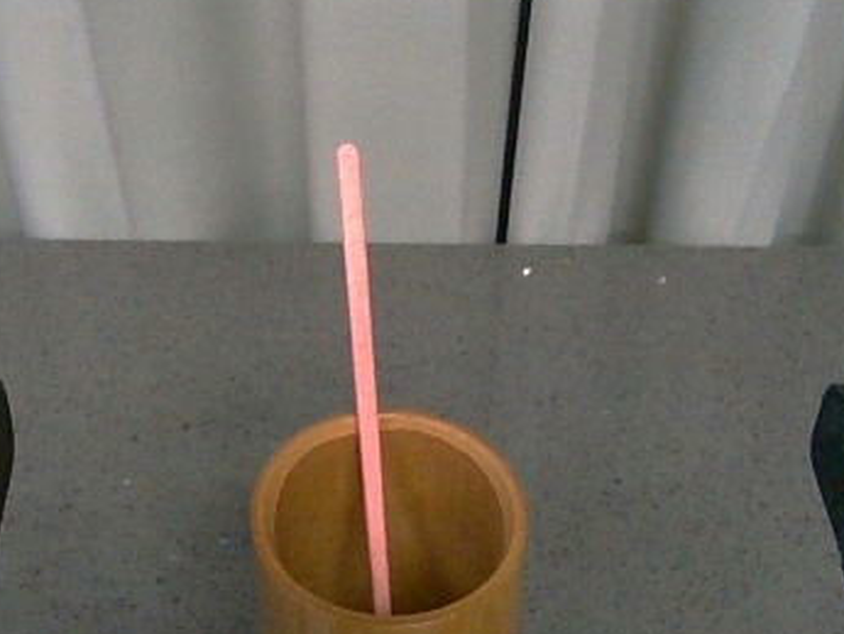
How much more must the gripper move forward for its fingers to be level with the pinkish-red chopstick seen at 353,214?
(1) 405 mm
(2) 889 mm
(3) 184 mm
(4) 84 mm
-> 3
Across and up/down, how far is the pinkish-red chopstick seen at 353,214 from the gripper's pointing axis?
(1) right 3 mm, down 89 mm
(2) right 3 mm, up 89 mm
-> 1
